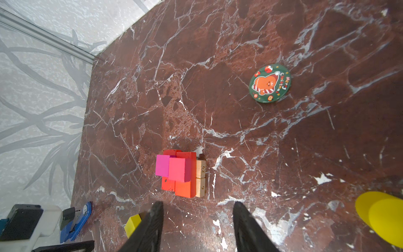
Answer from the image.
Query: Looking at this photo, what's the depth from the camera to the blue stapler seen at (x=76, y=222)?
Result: 42.9cm
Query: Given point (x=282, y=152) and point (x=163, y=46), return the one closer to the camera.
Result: Point (x=282, y=152)
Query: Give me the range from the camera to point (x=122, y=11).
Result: 45.1cm
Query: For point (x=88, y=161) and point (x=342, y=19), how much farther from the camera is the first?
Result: 32.4cm
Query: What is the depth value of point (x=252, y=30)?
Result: 21.7cm
